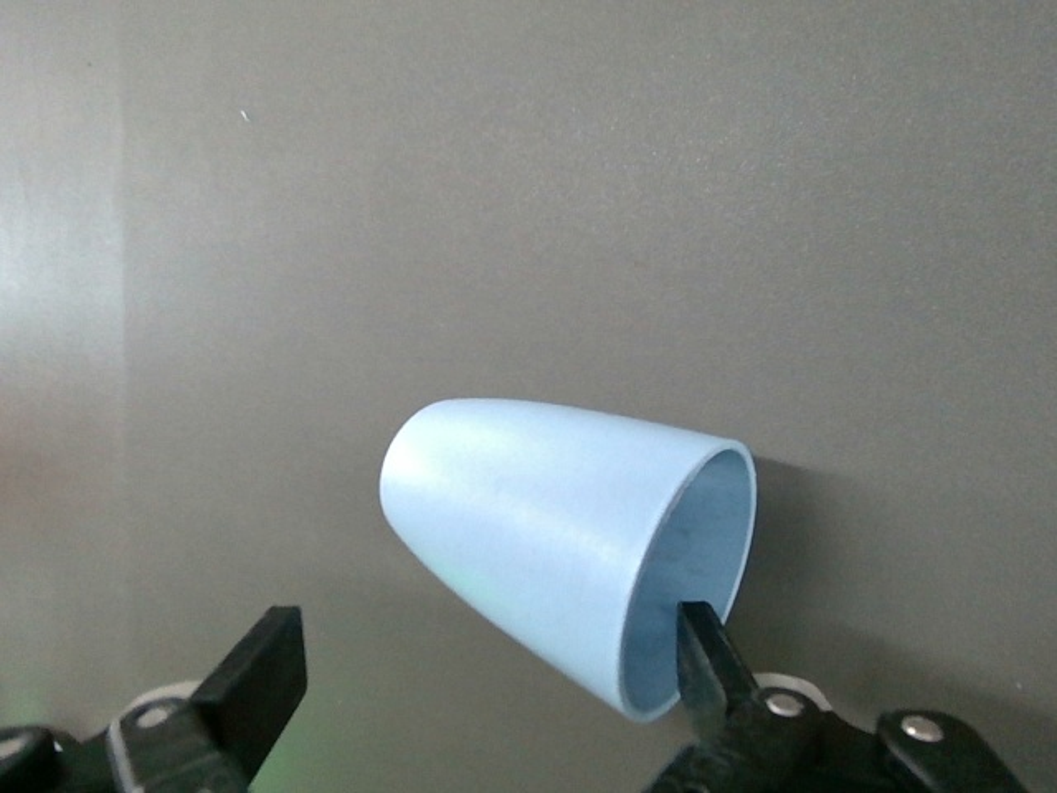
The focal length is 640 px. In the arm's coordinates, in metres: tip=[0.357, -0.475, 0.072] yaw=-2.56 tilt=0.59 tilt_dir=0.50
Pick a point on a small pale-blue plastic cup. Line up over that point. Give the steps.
Small pale-blue plastic cup: pixel (570, 521)
Going straight down, the gripper lands at: (499, 642)
Gap right in the image ~ 0.026 m
Gap up in the image ~ 0.037 m
Image right, in the arm's axes = (cos(yaw), sin(yaw)) = (cos(-2.56), sin(-2.56)) = (-0.836, -0.549)
Image up, in the arm's axes = (-sin(yaw), cos(yaw)) = (0.549, -0.836)
Move = gap right * image right + gap up * image up = 0.026 * (-0.836, -0.549) + 0.037 * (0.549, -0.836) = (-0.001, -0.045) m
Goal = tip + move = (0.357, -0.475) + (-0.001, -0.045) = (0.356, -0.520) m
Length of the move = sqrt((-0.001)**2 + (-0.045)**2) = 0.045 m
Lined up to begin with (within 0.02 m)? 0.045 >= 0.02, so no
